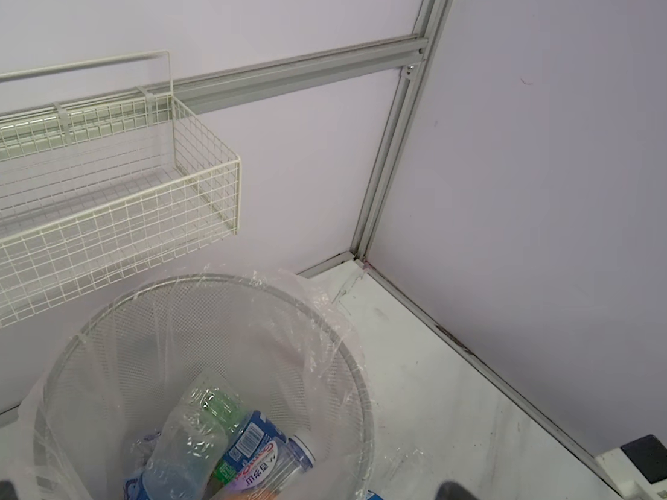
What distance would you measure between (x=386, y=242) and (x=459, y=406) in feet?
1.12

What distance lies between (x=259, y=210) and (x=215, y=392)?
1.027 ft

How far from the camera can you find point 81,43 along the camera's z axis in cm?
35.7

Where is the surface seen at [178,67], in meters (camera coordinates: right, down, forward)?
(-0.175, -0.194, 0.444)

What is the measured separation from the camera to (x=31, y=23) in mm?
319

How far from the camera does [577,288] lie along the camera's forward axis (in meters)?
0.69

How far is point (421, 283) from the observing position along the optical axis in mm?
885

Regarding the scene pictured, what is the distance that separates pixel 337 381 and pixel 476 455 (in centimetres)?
38.8

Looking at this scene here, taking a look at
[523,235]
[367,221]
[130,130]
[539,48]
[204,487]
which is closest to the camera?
[204,487]

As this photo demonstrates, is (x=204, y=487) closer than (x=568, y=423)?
Yes

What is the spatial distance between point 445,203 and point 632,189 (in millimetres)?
246

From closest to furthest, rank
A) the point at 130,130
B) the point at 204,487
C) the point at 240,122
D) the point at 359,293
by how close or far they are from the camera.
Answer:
the point at 204,487
the point at 130,130
the point at 240,122
the point at 359,293

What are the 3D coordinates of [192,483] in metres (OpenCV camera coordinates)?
(-0.145, 0.227, 0.389)

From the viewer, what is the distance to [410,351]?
761 mm

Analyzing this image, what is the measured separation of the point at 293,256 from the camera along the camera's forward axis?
32.35 inches

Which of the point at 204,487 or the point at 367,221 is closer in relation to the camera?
the point at 204,487

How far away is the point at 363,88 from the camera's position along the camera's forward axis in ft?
2.27

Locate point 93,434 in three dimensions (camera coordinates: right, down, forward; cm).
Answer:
(-22.2, 16.2, 33.2)

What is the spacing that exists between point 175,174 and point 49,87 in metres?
0.18

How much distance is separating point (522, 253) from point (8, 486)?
2.438ft

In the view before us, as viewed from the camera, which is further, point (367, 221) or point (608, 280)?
point (367, 221)

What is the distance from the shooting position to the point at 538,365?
2.521ft

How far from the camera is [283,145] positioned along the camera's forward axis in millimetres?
632
